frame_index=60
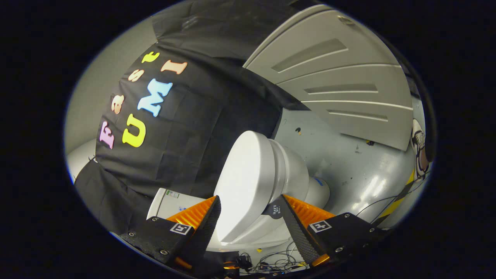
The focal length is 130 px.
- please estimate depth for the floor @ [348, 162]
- about 48 centimetres
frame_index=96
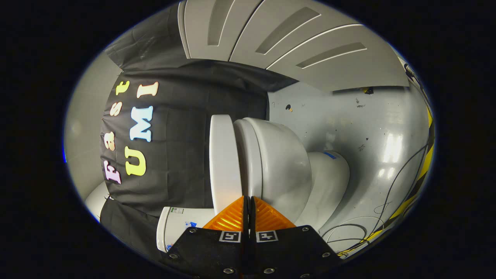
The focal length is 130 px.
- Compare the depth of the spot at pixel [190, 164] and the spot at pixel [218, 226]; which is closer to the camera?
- the spot at pixel [218, 226]
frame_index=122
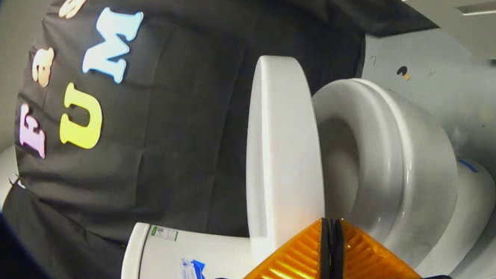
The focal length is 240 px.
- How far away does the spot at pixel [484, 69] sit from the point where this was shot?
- about 37 centimetres
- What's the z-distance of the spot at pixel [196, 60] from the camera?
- about 108 centimetres
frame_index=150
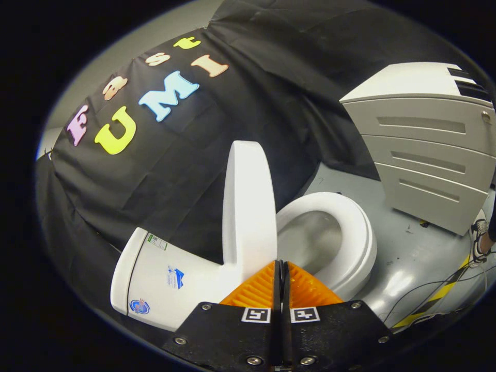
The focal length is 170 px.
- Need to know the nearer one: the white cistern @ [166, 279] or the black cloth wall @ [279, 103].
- the white cistern
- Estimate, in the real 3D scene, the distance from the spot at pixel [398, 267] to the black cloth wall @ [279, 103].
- about 133 centimetres
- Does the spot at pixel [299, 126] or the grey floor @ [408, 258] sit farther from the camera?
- the spot at pixel [299, 126]
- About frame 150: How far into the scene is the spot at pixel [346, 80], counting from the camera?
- about 58 centimetres
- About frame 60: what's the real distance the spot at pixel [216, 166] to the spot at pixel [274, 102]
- about 98 centimetres
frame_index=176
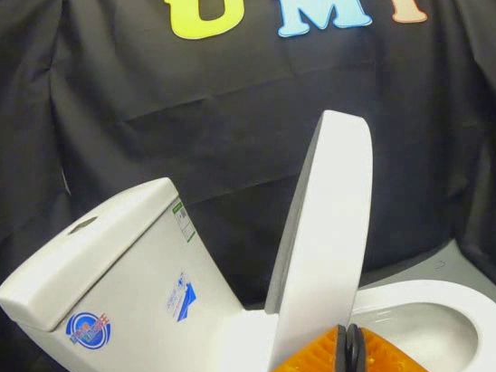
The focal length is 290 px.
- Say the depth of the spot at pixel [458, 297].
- about 39 centimetres
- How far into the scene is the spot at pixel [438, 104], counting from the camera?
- about 99 centimetres
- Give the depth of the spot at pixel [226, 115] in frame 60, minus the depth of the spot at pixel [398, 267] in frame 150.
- 80 centimetres
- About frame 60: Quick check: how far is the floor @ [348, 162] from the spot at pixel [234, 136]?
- about 102 centimetres
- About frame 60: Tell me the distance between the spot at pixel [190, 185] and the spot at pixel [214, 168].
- about 34 centimetres
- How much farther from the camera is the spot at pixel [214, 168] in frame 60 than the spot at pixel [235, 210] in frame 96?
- 107 centimetres
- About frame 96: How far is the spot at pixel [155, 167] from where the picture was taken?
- about 89 centimetres
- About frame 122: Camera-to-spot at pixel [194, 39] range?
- about 106 centimetres
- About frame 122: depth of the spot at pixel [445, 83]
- about 52 centimetres
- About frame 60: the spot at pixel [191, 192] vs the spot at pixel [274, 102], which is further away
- the spot at pixel [274, 102]
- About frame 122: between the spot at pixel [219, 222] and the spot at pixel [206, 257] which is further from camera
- the spot at pixel [219, 222]
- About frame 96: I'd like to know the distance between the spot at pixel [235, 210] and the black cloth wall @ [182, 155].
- about 109 centimetres
